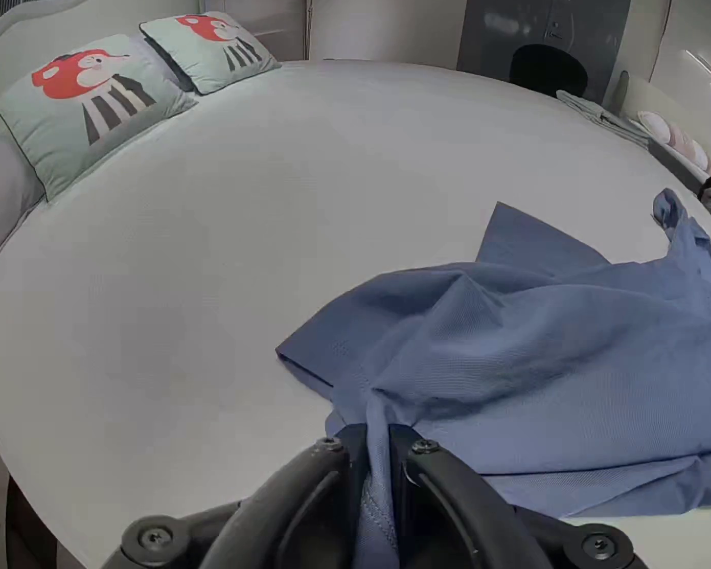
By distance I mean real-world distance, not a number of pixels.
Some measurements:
The Euclidean distance from point (520, 464) to point (146, 345) measures 220 millimetres.
In terms of distance to the camera, between point (499, 407) and point (560, 214) the larger belongs to point (560, 214).
Point (323, 271) appears at a camera distance of 189 millimetres.
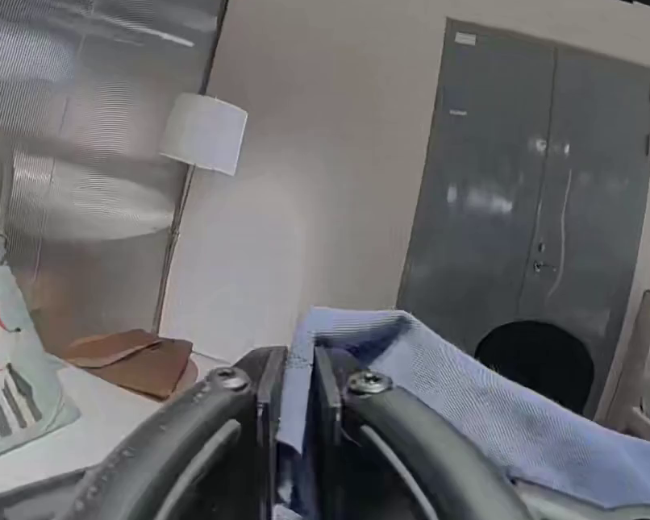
The Euclidean distance from point (448, 272) to point (564, 345) measures 998 millimetres.
Point (353, 266) appears at a camera distance of 2649 millimetres.
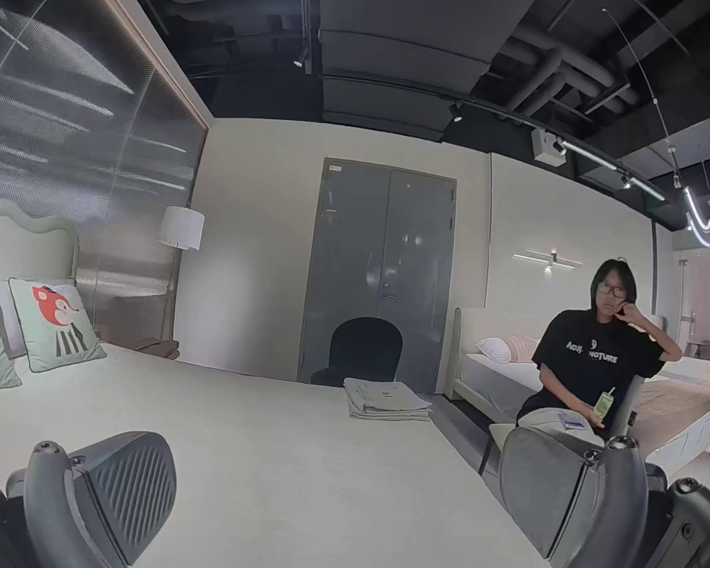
The Euclidean distance from point (543, 321) to point (248, 204) measures 3465 millimetres.
Point (127, 74) appears at a camera distance of 1350 millimetres.
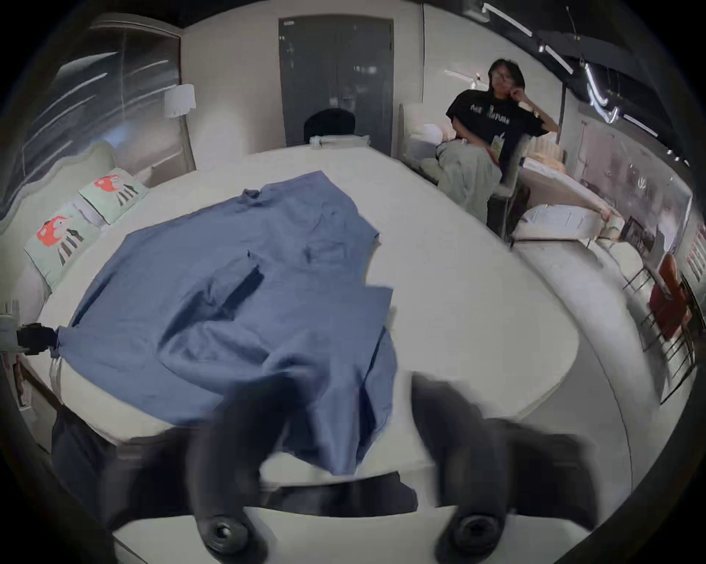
The Euclidean distance from point (204, 260) to point (491, 303) measures 388 millimetres.
Point (491, 303) appears at a camera distance of 209 millimetres.
